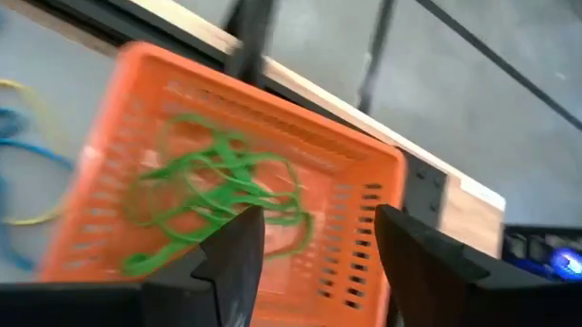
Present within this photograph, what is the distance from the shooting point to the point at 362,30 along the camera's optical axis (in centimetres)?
142.1

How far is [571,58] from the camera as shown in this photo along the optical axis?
240.8cm

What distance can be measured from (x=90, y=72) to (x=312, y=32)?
1248mm

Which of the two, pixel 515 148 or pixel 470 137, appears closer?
pixel 470 137

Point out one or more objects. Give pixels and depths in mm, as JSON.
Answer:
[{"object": "orange plastic basket", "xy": [365, 199], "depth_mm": 192}]

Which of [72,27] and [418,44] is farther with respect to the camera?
[418,44]

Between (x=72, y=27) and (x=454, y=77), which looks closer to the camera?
(x=72, y=27)

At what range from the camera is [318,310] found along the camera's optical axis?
189 millimetres

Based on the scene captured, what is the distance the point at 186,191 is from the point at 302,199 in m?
0.075

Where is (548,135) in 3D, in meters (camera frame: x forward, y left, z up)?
(2.103, -1.798, 0.194)

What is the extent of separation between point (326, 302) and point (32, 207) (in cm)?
16.5

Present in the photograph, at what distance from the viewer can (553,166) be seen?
2.077 m

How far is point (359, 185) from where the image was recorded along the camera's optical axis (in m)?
0.198

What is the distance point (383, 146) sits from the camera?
0.573 ft

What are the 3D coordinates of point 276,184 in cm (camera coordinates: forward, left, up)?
(19.8, 0.9, -1.4)

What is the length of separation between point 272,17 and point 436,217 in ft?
0.618

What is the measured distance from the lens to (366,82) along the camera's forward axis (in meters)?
1.386

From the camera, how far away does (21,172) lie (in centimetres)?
14.5
